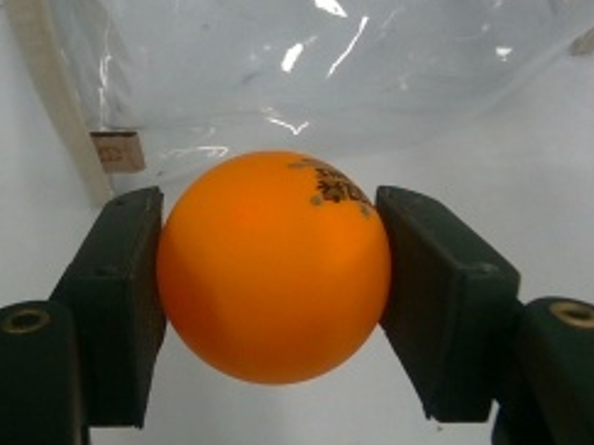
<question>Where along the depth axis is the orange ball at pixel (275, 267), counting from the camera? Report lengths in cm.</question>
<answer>8.4</answer>
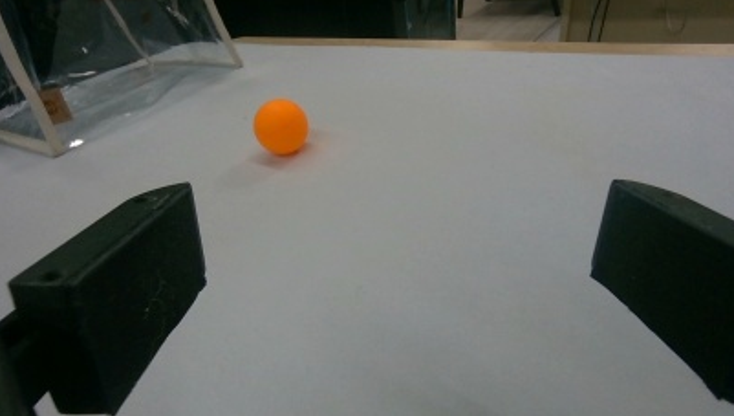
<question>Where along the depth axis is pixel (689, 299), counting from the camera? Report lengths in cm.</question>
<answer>6.8</answer>
